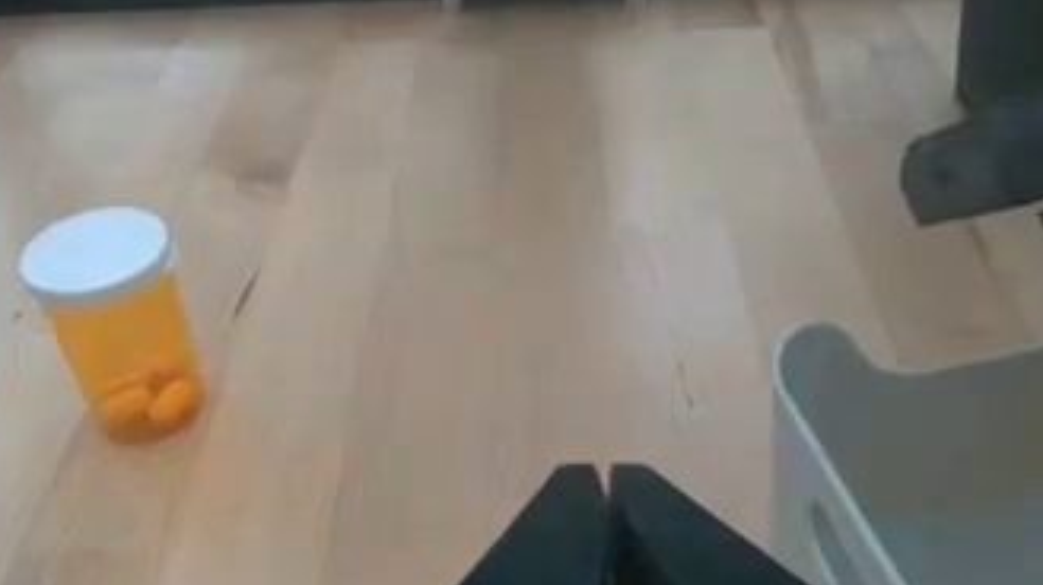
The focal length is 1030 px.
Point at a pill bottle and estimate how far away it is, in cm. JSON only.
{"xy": [103, 255], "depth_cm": 31.5}
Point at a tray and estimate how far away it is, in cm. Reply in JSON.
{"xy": [993, 481], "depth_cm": 30.4}
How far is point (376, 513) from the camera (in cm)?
31.3
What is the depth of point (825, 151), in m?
0.459
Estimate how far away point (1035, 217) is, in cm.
41.2
